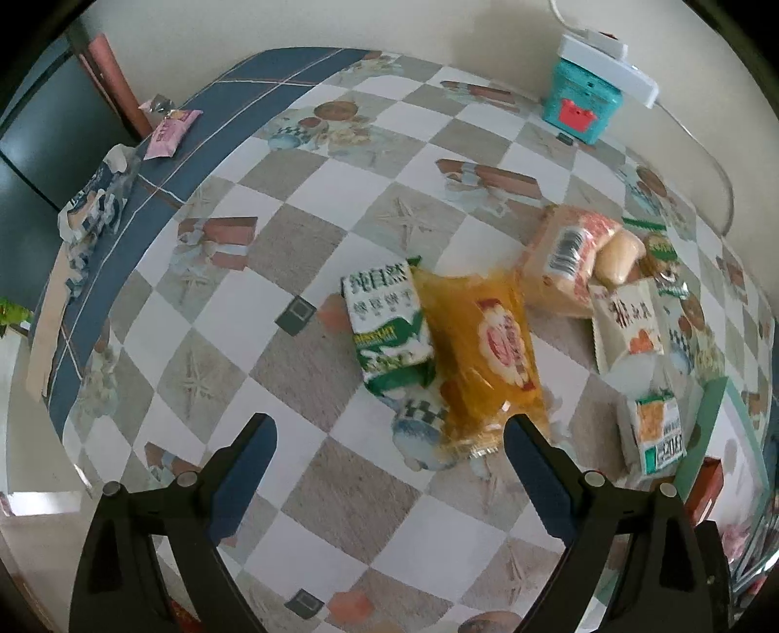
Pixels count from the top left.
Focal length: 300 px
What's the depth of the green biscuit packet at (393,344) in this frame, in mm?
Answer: Maybe 158 mm.
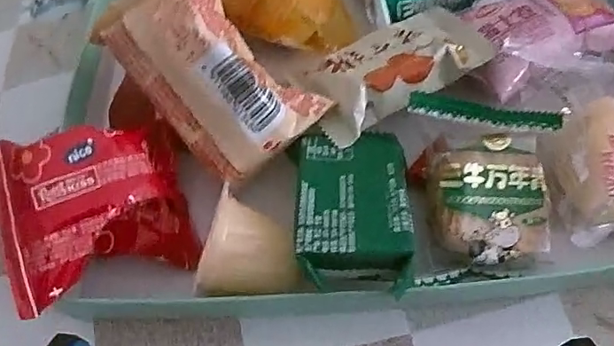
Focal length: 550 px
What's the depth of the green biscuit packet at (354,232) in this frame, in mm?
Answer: Maybe 184 mm.
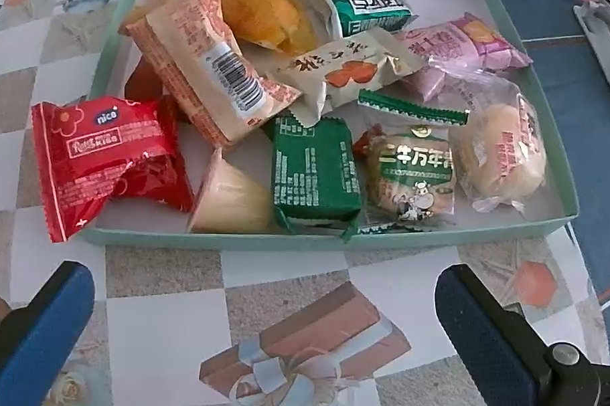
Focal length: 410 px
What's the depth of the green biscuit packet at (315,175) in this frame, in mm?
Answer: Maybe 194 mm.
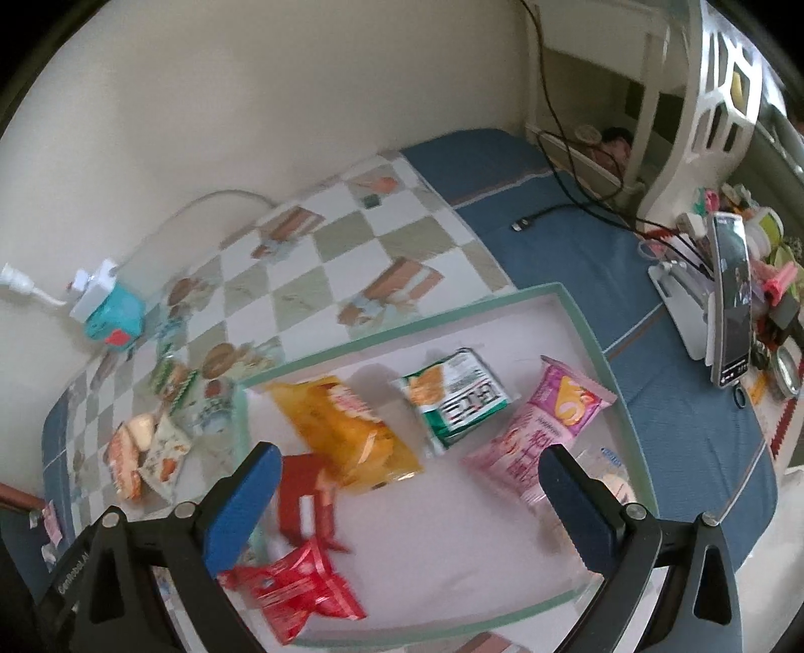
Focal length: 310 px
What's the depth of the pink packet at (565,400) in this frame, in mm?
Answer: Maybe 184 mm.
